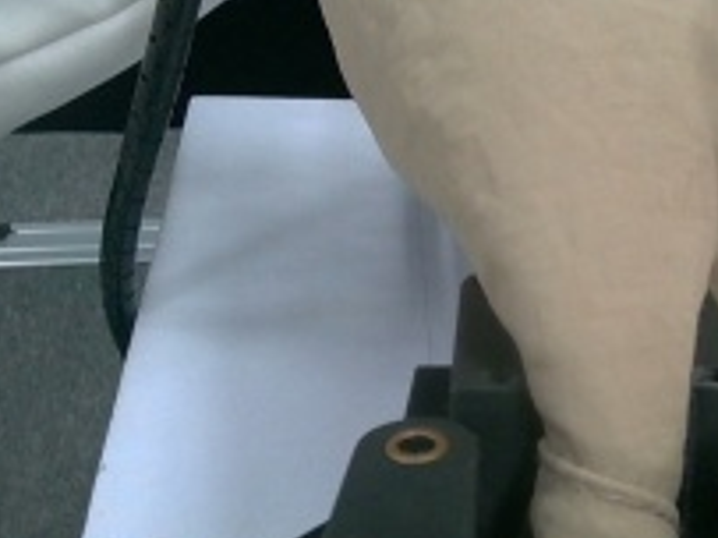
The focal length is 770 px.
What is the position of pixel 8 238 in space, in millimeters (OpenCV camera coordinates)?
(-528, -46, 1305)

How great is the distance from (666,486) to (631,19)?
5.1cm

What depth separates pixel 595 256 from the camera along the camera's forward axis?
7.7 centimetres

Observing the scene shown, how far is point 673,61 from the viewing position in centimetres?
8.3

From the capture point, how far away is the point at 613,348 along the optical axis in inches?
2.94

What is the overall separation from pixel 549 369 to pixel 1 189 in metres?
1.451

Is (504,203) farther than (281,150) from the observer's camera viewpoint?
No

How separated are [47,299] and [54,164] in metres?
0.297

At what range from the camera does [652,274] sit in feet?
0.252

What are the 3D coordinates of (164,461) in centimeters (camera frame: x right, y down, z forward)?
(-5.9, 6.1, 25.7)

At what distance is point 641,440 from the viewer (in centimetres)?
7.2

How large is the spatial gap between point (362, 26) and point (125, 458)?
199 mm

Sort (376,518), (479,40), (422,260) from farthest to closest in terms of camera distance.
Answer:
(422,260), (479,40), (376,518)

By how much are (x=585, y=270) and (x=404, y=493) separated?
0.029 metres

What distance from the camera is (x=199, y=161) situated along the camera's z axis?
14.26 inches

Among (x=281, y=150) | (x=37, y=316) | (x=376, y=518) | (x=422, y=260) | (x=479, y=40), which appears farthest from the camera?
(x=37, y=316)

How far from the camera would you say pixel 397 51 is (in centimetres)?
9.1

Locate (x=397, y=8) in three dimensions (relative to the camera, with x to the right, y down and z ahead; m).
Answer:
(0.005, -0.030, 0.091)

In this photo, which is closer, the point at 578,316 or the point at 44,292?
the point at 578,316

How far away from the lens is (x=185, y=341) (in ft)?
0.954

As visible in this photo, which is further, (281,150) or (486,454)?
(281,150)

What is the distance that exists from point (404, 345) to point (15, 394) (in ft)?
3.188

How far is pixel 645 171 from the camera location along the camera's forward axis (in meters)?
0.079
